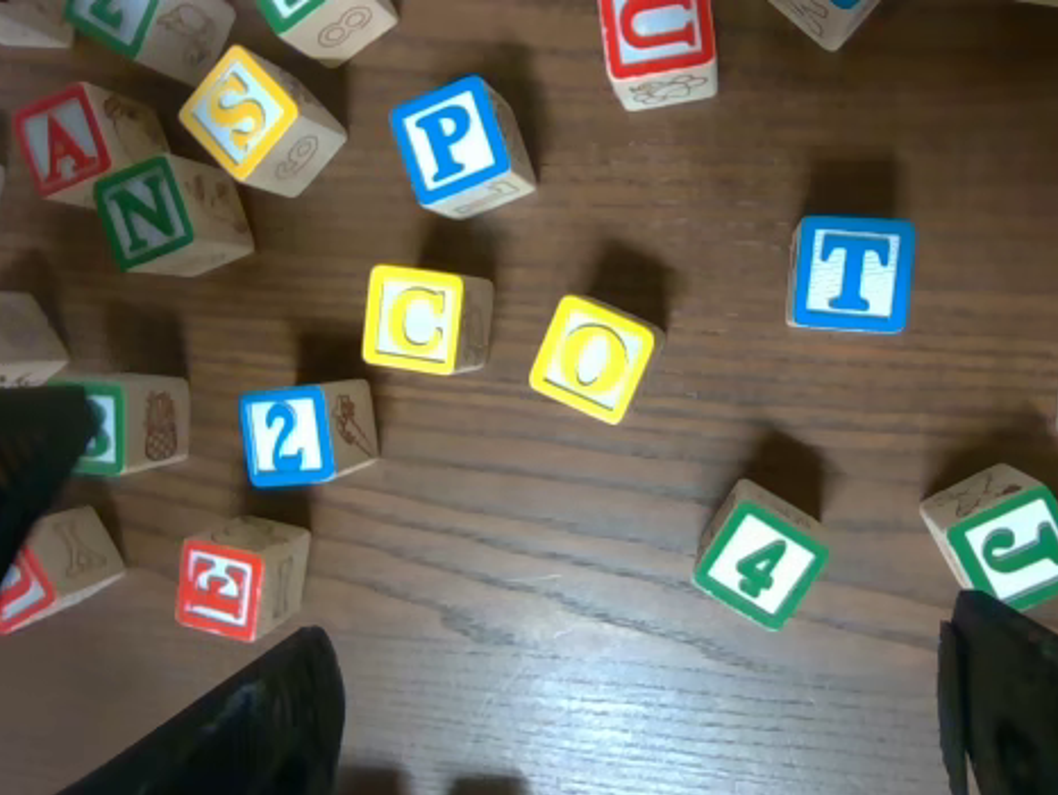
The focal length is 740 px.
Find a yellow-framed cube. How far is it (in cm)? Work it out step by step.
Pixel: (600, 344)
Endpoints: (573, 407), (616, 310)
Size in the image = sqrt((616 - 573)**2 + (407 - 310)**2) = 106 px
Actual size ~ 3.1 cm
Depth = focal length * actual size / size in the image = 740 * 3.1 / 106 = 21.6 cm
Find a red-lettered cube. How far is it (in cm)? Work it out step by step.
Pixel: (244, 564)
Endpoints: (180, 565), (302, 590)
Size in the image = sqrt((302 - 180)**2 + (590 - 565)**2) = 125 px
Actual size ~ 4.0 cm
Depth = focal length * actual size / size in the image = 740 * 4.0 / 125 = 23.7 cm
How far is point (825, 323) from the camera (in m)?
0.203
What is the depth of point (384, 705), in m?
0.269
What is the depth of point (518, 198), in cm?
24.2
